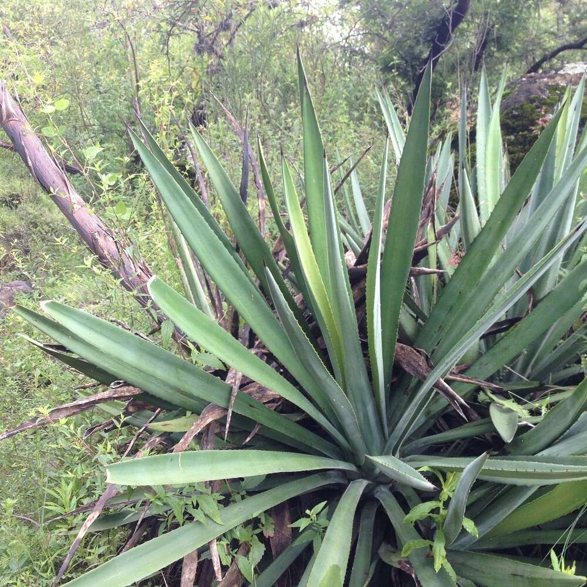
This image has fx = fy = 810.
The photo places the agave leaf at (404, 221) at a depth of 6 feet.
